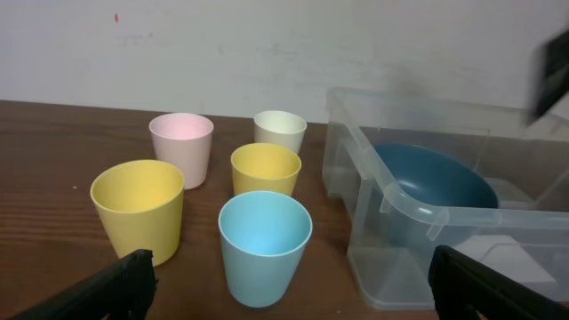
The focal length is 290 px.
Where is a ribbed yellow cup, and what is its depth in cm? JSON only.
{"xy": [137, 190], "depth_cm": 29.2}
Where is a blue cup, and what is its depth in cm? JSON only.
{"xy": [265, 221], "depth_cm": 27.7}
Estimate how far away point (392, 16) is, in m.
0.536
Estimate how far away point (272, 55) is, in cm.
54.8
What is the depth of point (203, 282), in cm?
27.2
